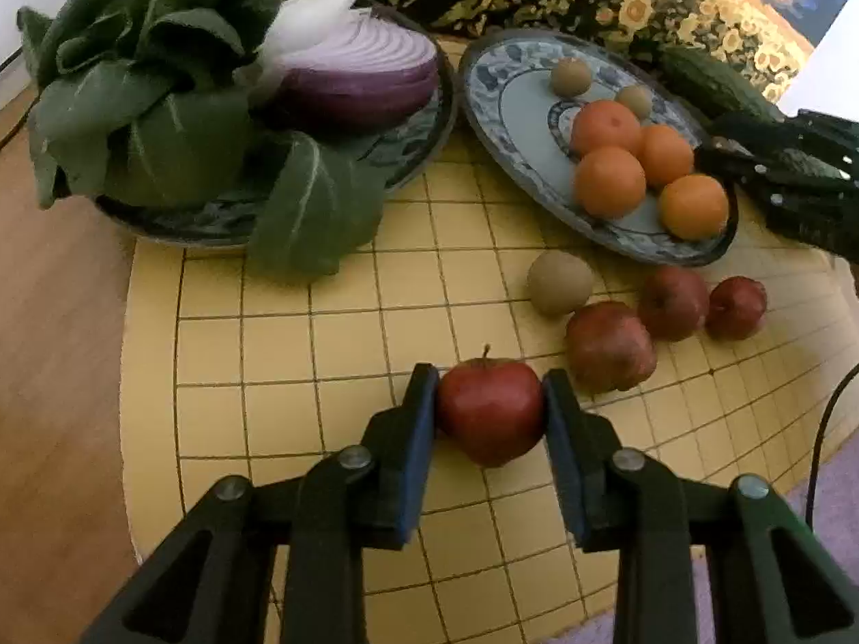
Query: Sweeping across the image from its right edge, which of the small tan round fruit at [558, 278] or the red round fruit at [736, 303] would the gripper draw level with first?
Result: the red round fruit
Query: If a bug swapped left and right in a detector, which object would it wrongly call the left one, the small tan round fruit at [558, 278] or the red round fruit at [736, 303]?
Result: the red round fruit
